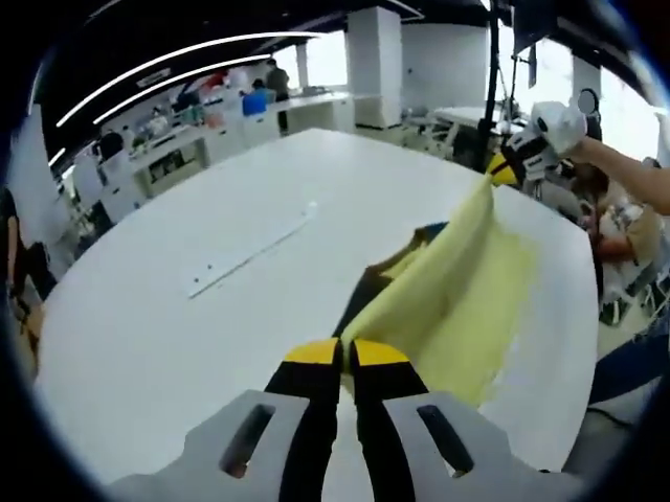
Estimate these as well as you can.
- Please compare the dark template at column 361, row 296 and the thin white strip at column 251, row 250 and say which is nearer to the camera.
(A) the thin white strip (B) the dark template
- (B) the dark template
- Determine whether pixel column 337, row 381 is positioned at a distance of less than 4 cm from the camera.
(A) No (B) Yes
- (A) No
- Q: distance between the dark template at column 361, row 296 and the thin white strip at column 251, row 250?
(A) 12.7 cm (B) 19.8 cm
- (B) 19.8 cm
